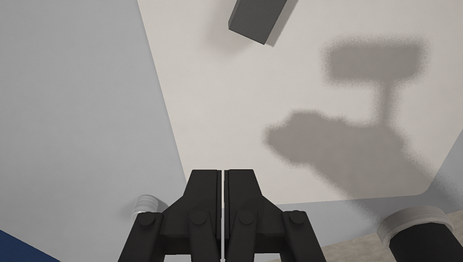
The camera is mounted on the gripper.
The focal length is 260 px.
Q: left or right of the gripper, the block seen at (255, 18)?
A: right
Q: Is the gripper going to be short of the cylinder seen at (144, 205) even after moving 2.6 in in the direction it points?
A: Yes.
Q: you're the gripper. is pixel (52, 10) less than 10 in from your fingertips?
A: Yes.
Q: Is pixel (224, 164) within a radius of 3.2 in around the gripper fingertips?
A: No.
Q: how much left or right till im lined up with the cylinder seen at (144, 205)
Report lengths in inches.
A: left by 3.7
